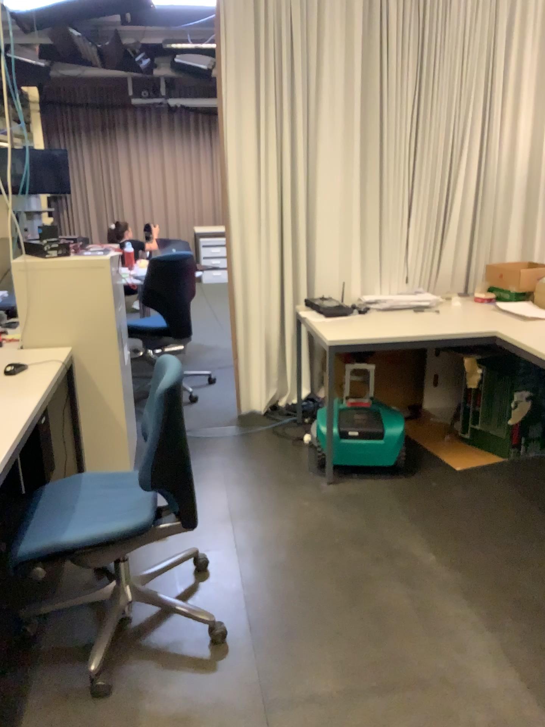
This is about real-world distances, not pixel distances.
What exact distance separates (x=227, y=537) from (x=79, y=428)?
0.90 meters

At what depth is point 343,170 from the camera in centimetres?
353

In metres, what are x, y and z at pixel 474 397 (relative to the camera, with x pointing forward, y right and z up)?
(3.33, 1.10, -0.20)

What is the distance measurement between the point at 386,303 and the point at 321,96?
1215 mm

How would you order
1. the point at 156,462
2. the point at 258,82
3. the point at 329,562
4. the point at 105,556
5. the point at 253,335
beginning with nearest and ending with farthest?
the point at 156,462, the point at 105,556, the point at 329,562, the point at 258,82, the point at 253,335

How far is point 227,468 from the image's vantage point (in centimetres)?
318

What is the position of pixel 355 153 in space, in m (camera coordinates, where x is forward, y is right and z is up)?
(3.51, 0.47, 1.20)

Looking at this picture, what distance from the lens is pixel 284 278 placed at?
373 centimetres

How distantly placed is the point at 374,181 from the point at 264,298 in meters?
0.95

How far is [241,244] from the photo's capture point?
11.7ft

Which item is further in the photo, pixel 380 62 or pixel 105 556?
pixel 380 62

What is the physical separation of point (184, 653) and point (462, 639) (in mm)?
901

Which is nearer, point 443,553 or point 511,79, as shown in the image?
point 443,553

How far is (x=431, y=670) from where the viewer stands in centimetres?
186

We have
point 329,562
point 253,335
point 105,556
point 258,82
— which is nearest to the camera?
point 105,556

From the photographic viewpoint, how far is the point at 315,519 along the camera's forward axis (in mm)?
2684

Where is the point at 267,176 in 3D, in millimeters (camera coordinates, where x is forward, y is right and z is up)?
(3500, -39, 1067)

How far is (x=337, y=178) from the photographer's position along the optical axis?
3.53 m

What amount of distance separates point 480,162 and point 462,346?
1266 millimetres

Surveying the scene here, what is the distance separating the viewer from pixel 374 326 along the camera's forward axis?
9.94ft

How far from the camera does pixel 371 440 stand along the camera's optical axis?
9.81ft

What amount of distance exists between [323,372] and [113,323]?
5.09 ft

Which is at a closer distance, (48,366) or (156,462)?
(156,462)
